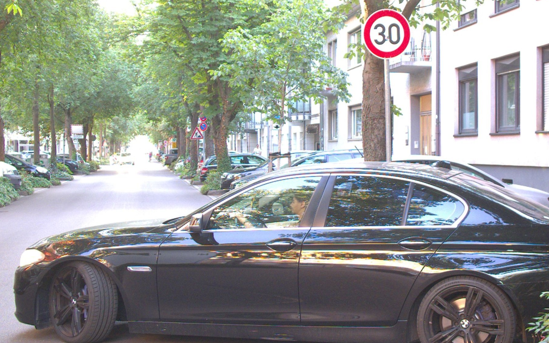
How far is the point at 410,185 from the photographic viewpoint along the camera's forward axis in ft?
24.9

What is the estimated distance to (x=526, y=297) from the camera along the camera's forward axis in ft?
23.3

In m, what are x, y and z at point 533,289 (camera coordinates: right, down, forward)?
(1.76, 0.80, 7.12)

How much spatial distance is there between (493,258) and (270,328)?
66.5 inches

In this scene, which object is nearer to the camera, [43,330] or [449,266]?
[449,266]

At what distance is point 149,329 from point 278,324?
103 centimetres

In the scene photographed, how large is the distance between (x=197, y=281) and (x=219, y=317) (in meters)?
0.32

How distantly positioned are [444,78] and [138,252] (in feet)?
82.6

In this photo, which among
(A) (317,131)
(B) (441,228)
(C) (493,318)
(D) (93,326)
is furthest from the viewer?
(A) (317,131)

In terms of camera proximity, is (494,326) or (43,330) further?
(43,330)

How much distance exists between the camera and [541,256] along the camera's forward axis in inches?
282

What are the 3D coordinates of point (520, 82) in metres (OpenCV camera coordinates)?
(6.36, -2.28, 27.08)

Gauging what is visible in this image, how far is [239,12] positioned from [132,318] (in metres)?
30.3

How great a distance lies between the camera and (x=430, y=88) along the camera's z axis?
3399 cm

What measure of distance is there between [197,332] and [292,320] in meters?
0.76

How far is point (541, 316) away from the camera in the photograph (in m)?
7.16

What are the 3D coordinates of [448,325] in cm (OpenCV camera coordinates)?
(124, 109, 746)

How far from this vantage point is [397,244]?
740 centimetres

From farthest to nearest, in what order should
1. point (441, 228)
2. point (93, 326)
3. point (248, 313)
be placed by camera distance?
point (441, 228) > point (93, 326) > point (248, 313)

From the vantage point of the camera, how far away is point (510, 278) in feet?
23.3

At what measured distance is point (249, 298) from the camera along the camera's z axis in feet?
25.2

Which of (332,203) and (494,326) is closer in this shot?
(494,326)

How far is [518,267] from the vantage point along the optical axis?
283 inches
